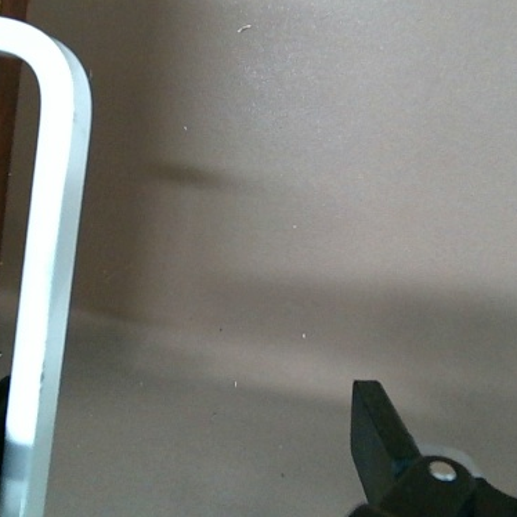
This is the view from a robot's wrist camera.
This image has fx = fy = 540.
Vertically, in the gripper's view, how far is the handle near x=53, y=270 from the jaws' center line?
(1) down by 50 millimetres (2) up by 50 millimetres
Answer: (2)
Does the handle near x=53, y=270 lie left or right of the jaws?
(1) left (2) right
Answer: (1)
